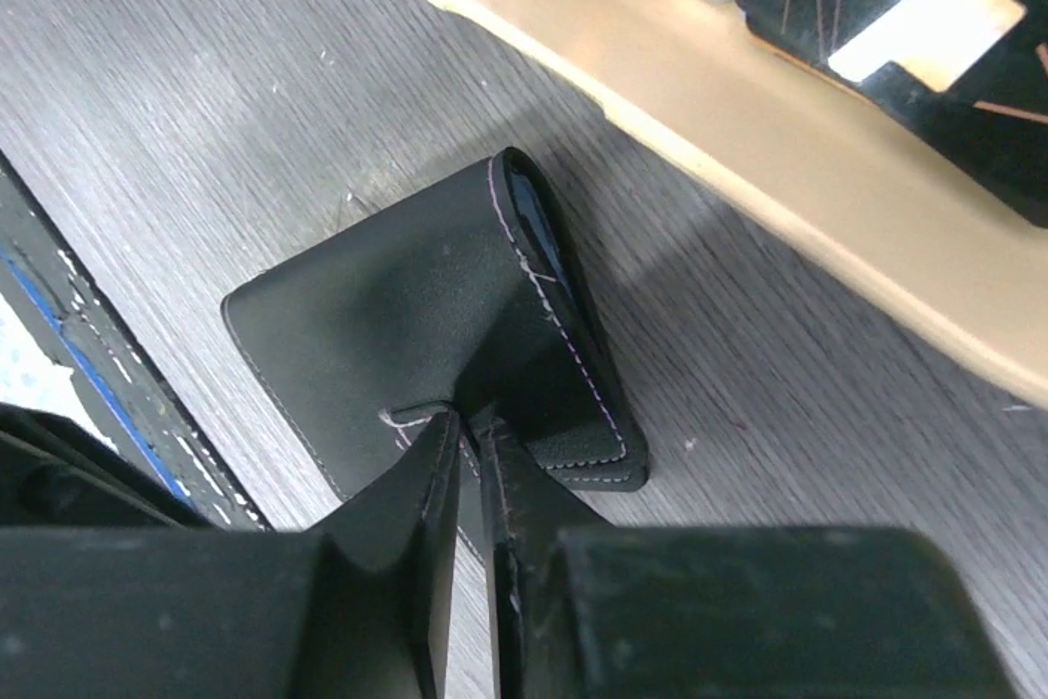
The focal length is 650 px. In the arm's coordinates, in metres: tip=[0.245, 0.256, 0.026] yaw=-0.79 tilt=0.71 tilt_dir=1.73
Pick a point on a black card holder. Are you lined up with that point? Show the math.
Black card holder: at (428, 316)
Going straight down, the gripper lands at: (511, 392)
Error right in the picture ≈ -0.010 m
Error up in the picture ≈ 0.025 m
Picture right, in the arm's axes = (cos(yaw), sin(yaw)) = (cos(-0.79), sin(-0.79)) = (0.704, -0.710)
Picture up, in the arm's axes = (-sin(yaw), cos(yaw)) = (0.710, 0.704)
Move = error right × picture right + error up × picture up = -0.010 × (0.704, -0.710) + 0.025 × (0.710, 0.704) = (0.011, 0.025) m
Target = tip + move = (0.245, 0.256) + (0.011, 0.025) = (0.256, 0.281) m
Length of the move = √(0.011² + 0.025²) = 0.027 m
Lined up (within 0.02 m)? 0.027 ≥ 0.02, so no
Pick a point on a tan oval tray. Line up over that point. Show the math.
Tan oval tray: at (1001, 289)
Going straight down, the gripper lands at: (511, 392)
Error right in the picture ≈ 0.083 m
Error up in the picture ≈ 0.060 m
Picture right, in the arm's axes = (cos(yaw), sin(yaw)) = (cos(-0.79), sin(-0.79)) = (0.704, -0.710)
Picture up, in the arm's axes = (-sin(yaw), cos(yaw)) = (0.710, 0.704)
Move = error right × picture right + error up × picture up = 0.083 × (0.704, -0.710) + 0.060 × (0.710, 0.704) = (0.101, -0.017) m
Target = tip + move = (0.245, 0.256) + (0.101, -0.017) = (0.346, 0.239) m
Length of the move = √(0.101² + (-0.017)²) = 0.102 m
Lined up to begin with (within 0.02 m)? 0.102 ≥ 0.02, so no
